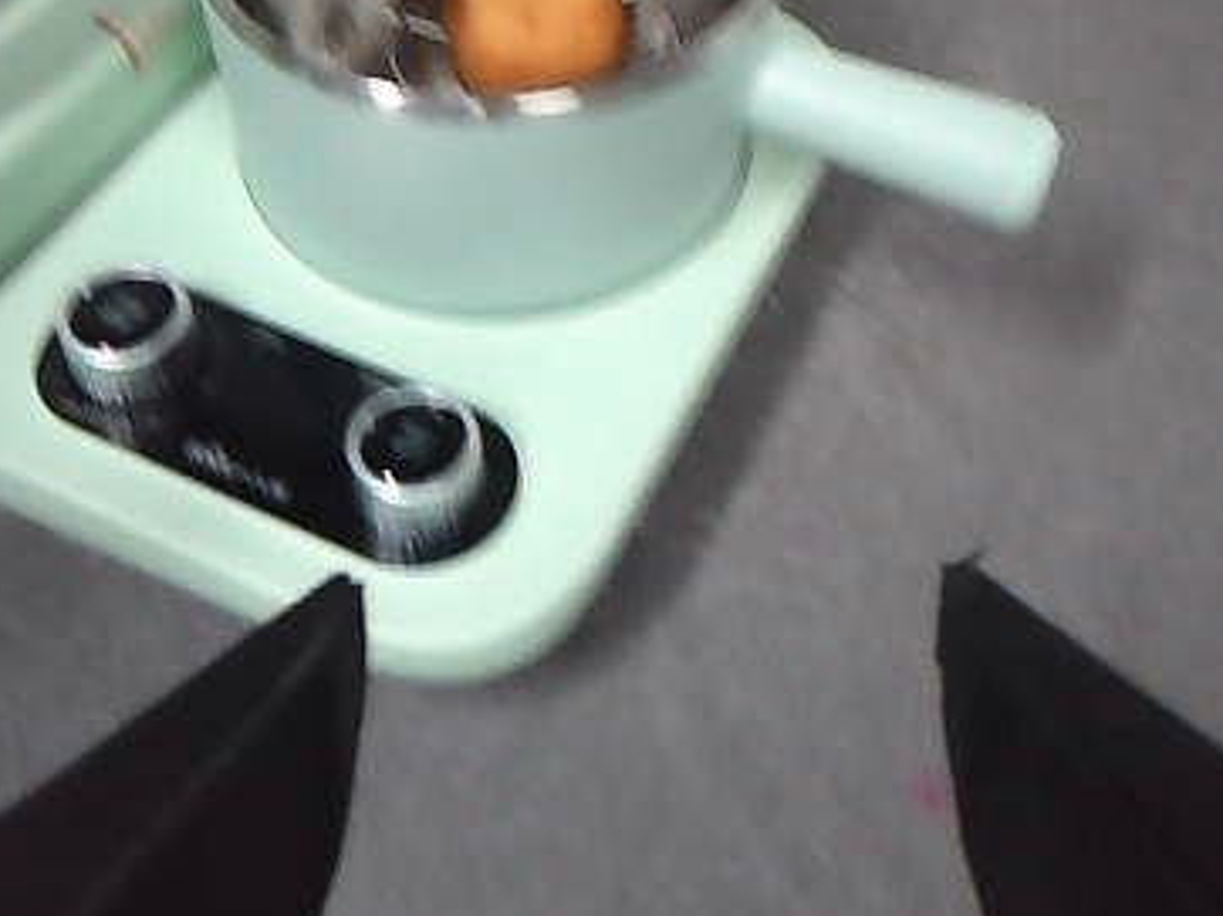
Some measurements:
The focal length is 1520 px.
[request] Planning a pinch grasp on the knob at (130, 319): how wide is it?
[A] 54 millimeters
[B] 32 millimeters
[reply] [B] 32 millimeters
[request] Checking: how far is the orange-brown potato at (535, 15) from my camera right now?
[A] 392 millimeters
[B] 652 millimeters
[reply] [A] 392 millimeters
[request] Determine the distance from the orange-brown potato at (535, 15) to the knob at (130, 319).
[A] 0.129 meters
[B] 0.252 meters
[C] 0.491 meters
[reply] [A] 0.129 meters
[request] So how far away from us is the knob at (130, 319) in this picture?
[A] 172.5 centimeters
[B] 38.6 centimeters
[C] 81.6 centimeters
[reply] [B] 38.6 centimeters
